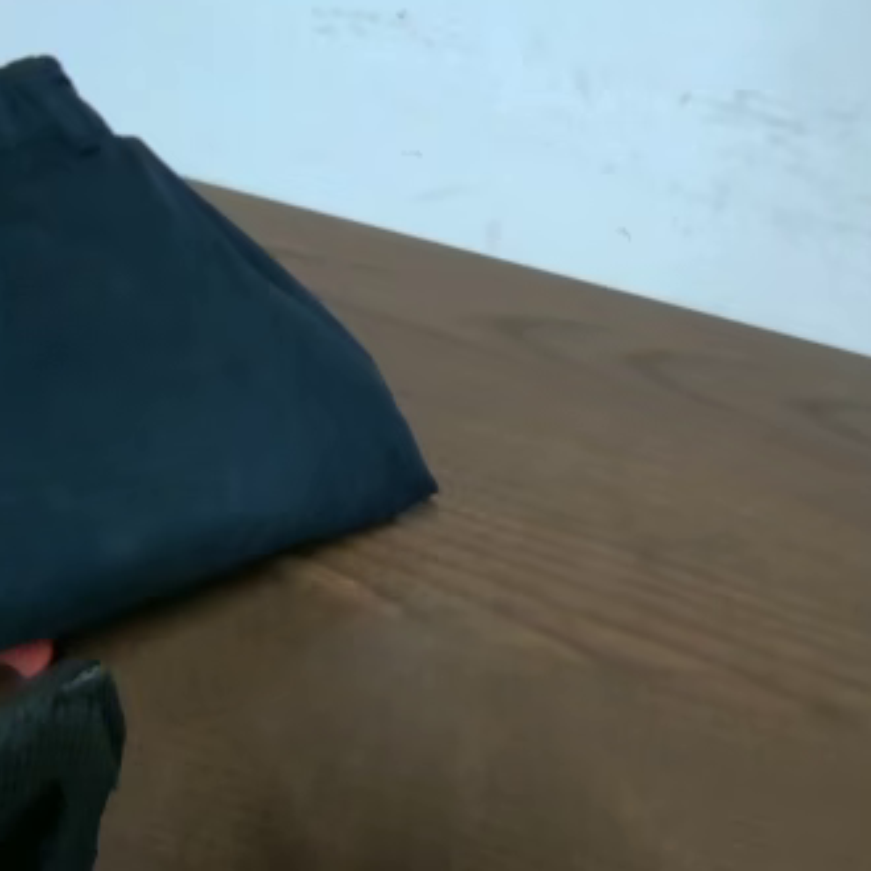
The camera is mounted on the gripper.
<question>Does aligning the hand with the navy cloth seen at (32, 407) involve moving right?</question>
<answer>No.</answer>
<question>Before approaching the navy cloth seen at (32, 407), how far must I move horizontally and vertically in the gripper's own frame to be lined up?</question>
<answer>Go 15.1 cm left and 4.5 cm down.</answer>
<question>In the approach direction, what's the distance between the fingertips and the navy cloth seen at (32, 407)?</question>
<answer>Roughly 16.1 cm ahead of the tips.</answer>
